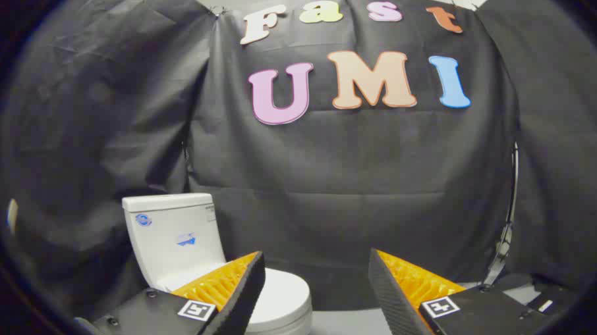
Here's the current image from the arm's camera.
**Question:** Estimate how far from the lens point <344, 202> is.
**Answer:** Around 79.2 cm.

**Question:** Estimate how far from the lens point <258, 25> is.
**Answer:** Around 90.6 cm.

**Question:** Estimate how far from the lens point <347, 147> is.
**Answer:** Around 79.4 cm.

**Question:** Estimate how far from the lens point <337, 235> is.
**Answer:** Around 79.8 cm.

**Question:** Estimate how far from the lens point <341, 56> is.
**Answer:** Around 78.4 cm.

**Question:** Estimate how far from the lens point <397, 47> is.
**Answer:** Around 73.8 cm.

